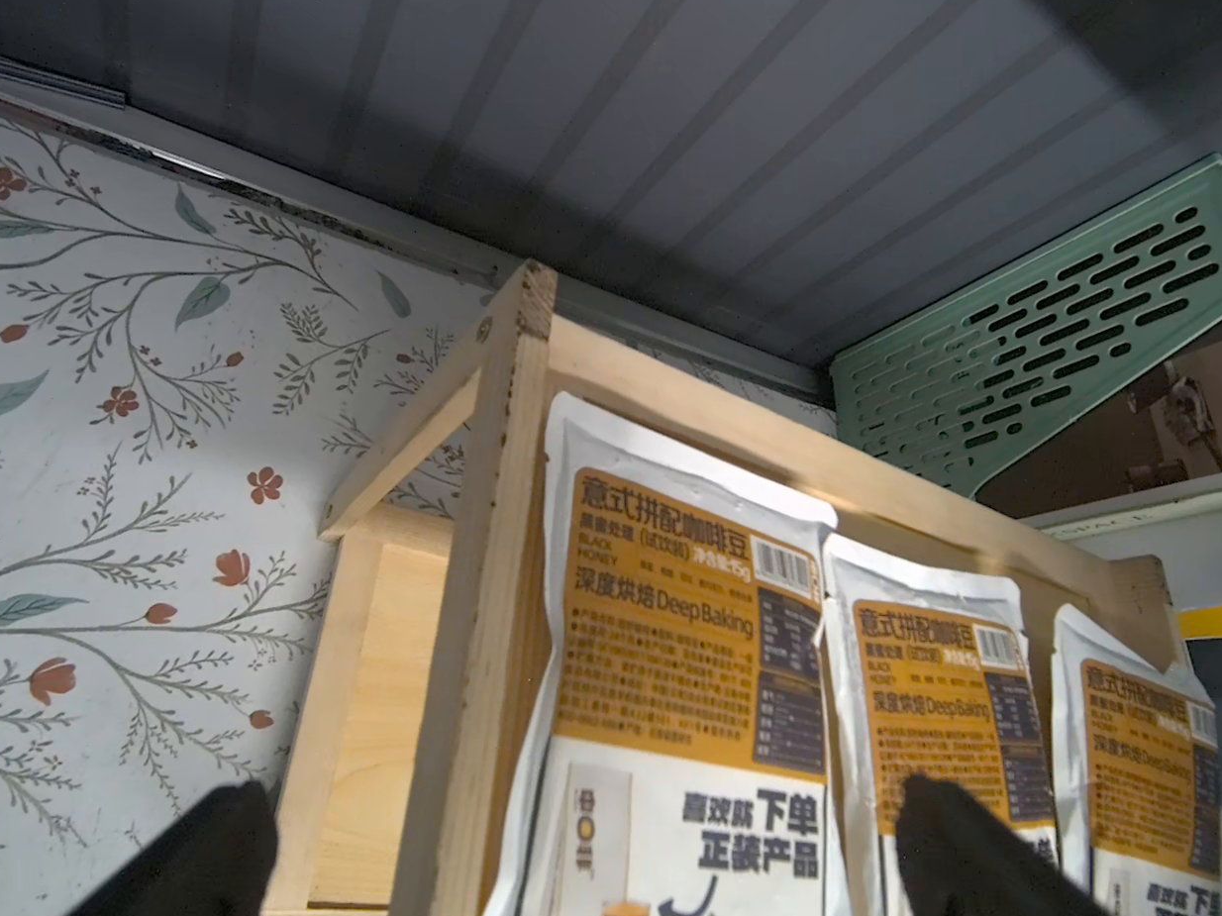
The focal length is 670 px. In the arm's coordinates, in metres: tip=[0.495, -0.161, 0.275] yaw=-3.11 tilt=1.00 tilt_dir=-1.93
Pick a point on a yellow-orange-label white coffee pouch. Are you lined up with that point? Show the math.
Yellow-orange-label white coffee pouch: at (665, 912)
Spot straight below the gripper: (498, 805)
Gap right in the image ≈ 0.039 m
Gap up in the image ≈ -0.019 m
Image right, in the arm's axes = (cos(yaw), sin(yaw)) = (cos(-3.11), sin(-3.11)) = (-1.000, -0.032)
Image up, in the arm's axes = (-sin(yaw), cos(yaw)) = (0.032, -1.000)
Move = gap right × image right + gap up × image up = 0.039 × (-1.000, -0.032) + (-0.019) × (0.032, -1.000) = (-0.040, 0.018) m
New position = tip + move = (0.495, -0.161) + (-0.040, 0.018) = (0.455, -0.143) m
Distance to move = √((-0.040)² + 0.018²) = 0.044 m
Lined up (within 0.02 m)? 0.044 ≥ 0.02, so no
